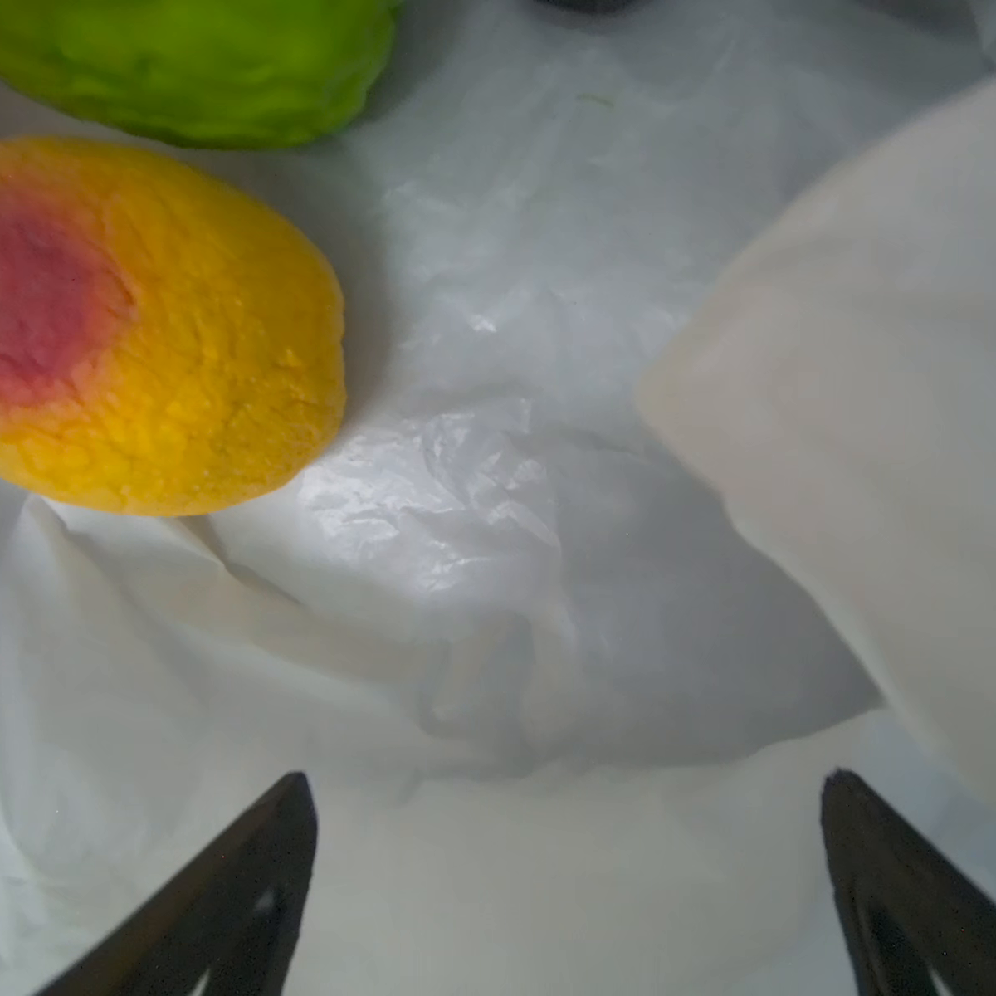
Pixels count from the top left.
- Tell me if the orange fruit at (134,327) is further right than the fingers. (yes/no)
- no
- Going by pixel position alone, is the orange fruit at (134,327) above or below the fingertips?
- above
